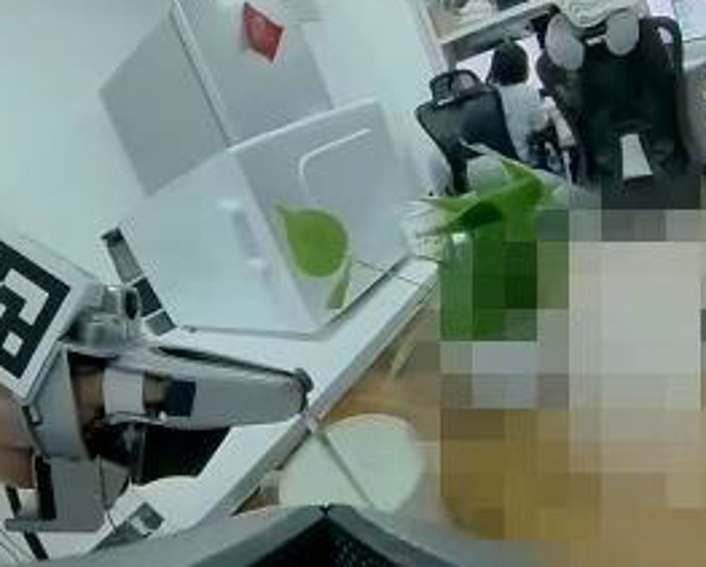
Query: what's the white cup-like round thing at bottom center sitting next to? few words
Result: the gripper's gray finger
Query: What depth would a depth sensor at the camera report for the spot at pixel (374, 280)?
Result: 579 millimetres
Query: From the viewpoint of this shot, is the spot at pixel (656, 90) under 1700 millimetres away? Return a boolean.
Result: true
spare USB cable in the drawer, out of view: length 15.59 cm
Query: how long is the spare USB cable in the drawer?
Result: The spare USB cable is 15.59 cm long.
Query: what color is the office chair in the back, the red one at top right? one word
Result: Black
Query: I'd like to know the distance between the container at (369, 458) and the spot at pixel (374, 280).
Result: 389 millimetres
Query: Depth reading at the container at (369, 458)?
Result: 203 millimetres
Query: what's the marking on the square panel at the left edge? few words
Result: black and white fiducial-style pattern
